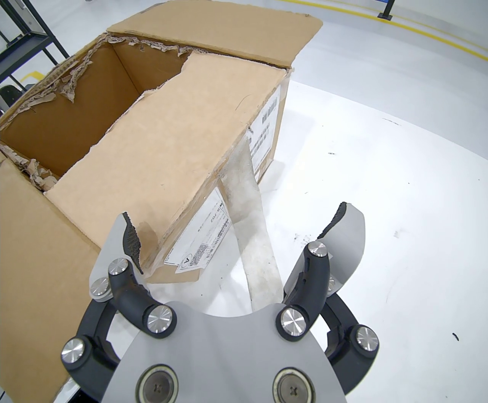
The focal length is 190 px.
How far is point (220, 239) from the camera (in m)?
0.263
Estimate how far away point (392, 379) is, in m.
0.191
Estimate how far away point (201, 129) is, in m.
0.166
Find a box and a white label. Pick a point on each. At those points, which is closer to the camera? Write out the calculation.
Box: pixel (173, 46), depth ~ 23.1 cm
White label: pixel (193, 249), depth ~ 18.5 cm
Compare the depths: 18.5 < 23.1
Answer: white label
